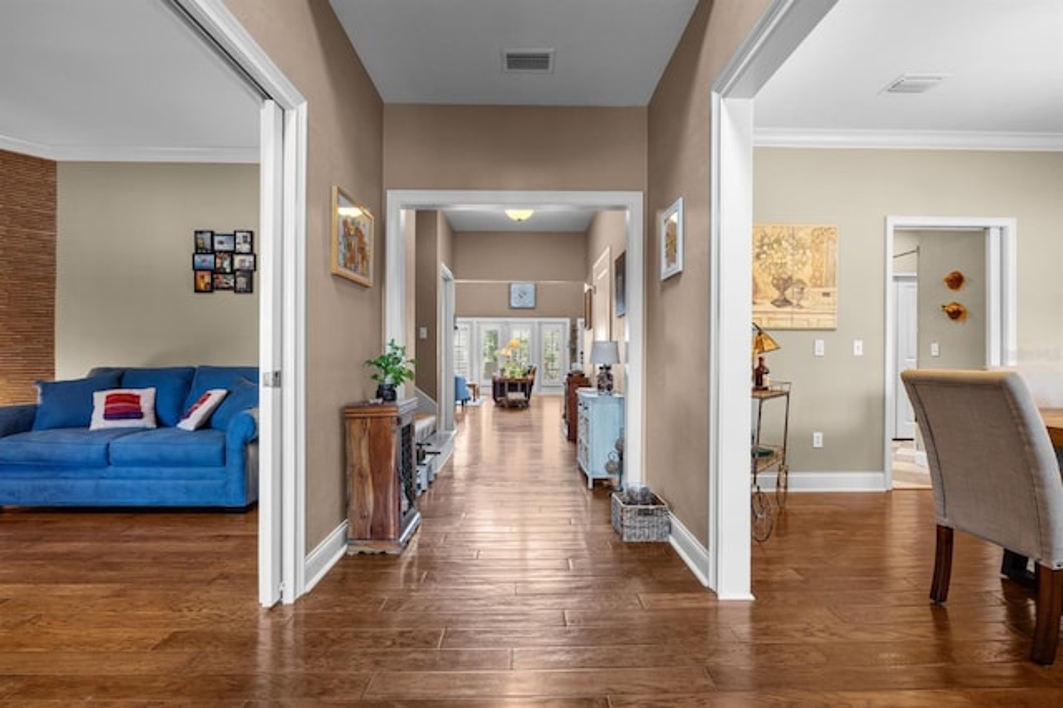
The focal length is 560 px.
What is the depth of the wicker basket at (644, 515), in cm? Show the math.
Edges: (610, 515), (671, 515)
Actual size ≈ 34.7 cm
Size in the image = 671 − 610 = 61 px
Distance = focal length × actual size ÷ size in the image = 560 × 34.7 ÷ 61 = 318.6 cm
